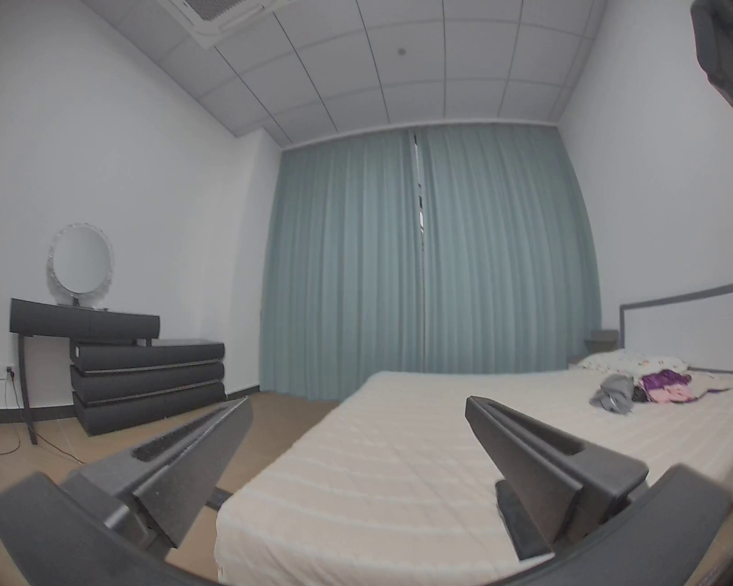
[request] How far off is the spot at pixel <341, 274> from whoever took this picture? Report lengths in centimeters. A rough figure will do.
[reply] 217 centimeters, roughly.
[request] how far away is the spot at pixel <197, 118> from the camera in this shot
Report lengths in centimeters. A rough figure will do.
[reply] 169 centimeters or so.
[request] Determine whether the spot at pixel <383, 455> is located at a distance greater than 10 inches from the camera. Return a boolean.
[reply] True
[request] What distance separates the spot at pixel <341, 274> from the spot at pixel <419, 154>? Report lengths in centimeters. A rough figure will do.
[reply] My estimate is 149 centimeters.
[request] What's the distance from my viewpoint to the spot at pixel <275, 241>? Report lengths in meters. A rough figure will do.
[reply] Somewhere near 2.41 meters.
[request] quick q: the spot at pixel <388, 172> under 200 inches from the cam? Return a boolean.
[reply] True
